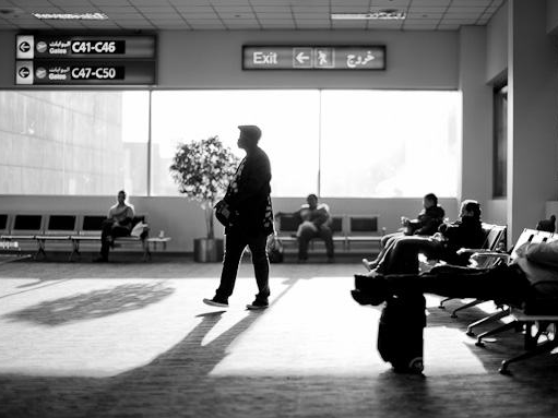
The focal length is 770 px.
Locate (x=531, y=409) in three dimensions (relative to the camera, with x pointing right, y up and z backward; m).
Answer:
(1.18, -0.94, -3.57)

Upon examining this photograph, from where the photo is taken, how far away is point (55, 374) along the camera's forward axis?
14.2 feet

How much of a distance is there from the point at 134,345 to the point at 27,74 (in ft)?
34.3

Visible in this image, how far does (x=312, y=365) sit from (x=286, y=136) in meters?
10.4

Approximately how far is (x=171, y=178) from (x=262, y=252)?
807 centimetres

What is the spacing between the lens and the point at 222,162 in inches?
516

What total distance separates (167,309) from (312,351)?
7.92 feet

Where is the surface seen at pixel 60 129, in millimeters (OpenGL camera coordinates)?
(-4258, 1555, -15192)

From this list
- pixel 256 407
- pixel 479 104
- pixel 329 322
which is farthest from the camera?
pixel 479 104

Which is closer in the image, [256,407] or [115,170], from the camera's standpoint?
[256,407]

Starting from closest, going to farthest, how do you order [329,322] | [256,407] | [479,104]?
[256,407]
[329,322]
[479,104]

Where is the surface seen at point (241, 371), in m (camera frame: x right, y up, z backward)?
(-0.21, -0.93, -4.42)

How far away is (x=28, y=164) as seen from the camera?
594 inches

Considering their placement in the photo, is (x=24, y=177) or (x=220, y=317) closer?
(x=220, y=317)

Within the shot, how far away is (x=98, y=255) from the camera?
546 inches

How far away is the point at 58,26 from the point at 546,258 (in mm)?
11532

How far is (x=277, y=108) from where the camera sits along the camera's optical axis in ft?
47.9

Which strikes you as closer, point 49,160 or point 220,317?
point 220,317

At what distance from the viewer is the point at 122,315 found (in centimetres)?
668

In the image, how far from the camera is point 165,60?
14.3m

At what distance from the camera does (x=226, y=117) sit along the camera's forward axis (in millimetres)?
14821

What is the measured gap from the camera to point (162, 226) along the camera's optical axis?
1458 cm

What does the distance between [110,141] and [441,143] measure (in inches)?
252
